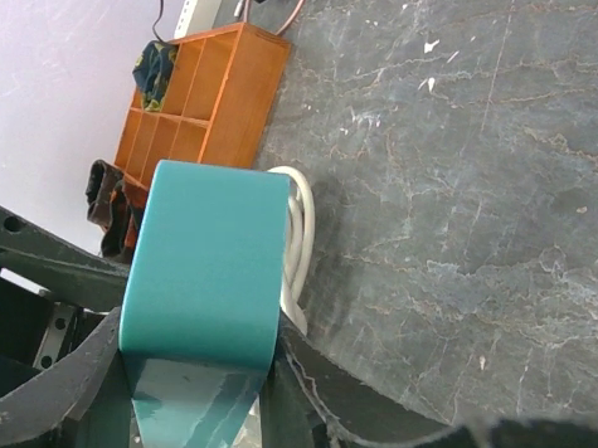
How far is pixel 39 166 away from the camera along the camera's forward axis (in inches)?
31.34

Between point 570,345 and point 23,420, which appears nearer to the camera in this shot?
point 23,420

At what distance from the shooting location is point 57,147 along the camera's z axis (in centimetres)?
79.8

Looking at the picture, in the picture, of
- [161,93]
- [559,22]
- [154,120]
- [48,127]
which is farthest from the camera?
[48,127]

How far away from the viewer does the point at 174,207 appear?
0.393 feet

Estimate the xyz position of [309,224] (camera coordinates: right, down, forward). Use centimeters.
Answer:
(0.5, 0.1, 37.7)

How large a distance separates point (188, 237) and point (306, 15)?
15.73 inches

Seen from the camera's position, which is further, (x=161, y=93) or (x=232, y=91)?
(x=161, y=93)

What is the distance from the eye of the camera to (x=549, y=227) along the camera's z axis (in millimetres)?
247

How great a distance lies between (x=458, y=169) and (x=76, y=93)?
2.158 feet

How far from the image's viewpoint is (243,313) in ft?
0.358

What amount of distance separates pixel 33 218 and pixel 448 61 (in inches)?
28.27

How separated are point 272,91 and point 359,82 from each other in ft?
0.390

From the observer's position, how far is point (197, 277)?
112 mm

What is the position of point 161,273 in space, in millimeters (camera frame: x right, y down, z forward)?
(-29, 10, 111)

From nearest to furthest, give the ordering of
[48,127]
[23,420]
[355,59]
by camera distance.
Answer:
[23,420] < [355,59] < [48,127]

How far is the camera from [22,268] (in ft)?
0.679

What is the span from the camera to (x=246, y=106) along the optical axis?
47.6 centimetres

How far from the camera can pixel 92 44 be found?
76.5cm

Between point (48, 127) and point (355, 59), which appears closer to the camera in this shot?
point (355, 59)

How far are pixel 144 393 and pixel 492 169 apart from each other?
21.0 centimetres

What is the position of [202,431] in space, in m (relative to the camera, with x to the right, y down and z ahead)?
(-0.026, 0.056, 0.142)

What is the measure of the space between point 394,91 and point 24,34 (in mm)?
603
